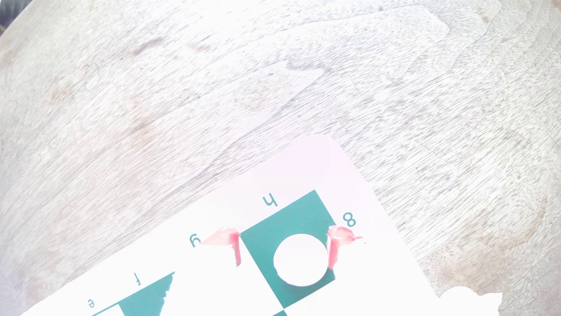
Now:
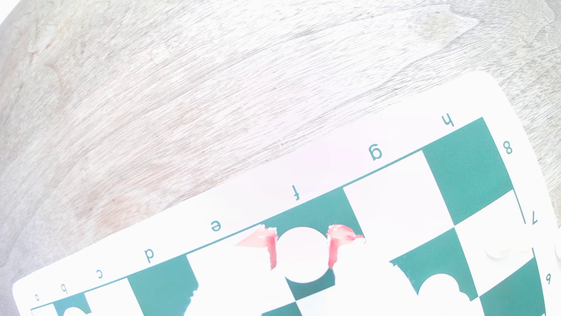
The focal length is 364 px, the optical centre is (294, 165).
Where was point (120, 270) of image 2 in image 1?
out of view
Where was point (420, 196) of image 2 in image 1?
[244, 281]
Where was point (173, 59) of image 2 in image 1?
[53, 160]
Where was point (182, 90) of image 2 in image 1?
[59, 189]
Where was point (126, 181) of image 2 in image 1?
[36, 263]
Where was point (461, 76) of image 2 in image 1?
[290, 146]
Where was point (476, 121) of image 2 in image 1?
[306, 196]
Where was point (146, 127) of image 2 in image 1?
[42, 220]
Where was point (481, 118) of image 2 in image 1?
[313, 192]
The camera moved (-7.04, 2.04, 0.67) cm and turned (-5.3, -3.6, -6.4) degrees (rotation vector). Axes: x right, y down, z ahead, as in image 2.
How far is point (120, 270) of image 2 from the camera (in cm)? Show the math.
Match in image 1: out of view, so can't triangulate
Depth by eye ≈ 15.5 cm
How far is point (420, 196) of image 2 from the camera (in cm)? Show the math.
Match in image 1: (244, 281)
Lens distortion: too large to triangulate
Depth by eye ≈ 14.5 cm
